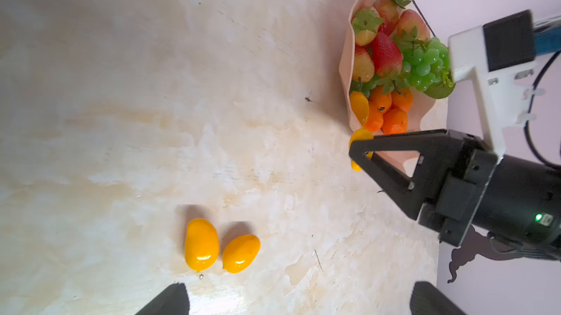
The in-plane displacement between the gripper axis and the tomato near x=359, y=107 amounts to 77 mm to the right and 16 mm up.
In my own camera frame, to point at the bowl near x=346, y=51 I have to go up.
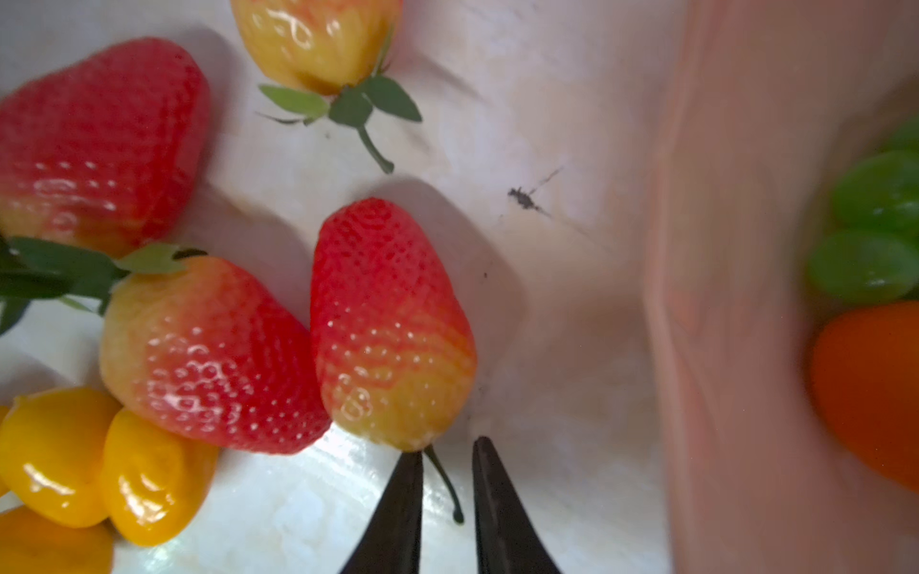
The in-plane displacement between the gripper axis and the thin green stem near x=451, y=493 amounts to 0 mm to the right and 17 mm down.
